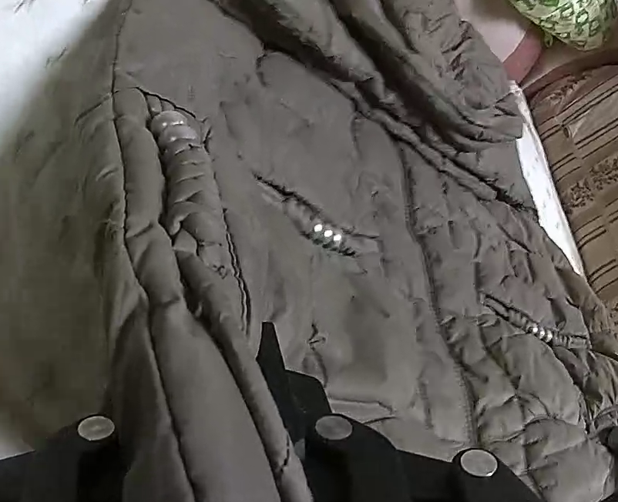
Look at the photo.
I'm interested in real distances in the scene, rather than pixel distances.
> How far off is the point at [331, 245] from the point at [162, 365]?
191 mm
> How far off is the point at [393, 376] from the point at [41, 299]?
183 mm
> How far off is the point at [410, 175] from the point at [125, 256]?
288 mm
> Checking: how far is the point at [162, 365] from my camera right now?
86 mm
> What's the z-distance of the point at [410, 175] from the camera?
360 mm
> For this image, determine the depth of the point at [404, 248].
314 mm
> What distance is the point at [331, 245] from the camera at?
272 mm
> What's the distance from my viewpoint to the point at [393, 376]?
253 mm
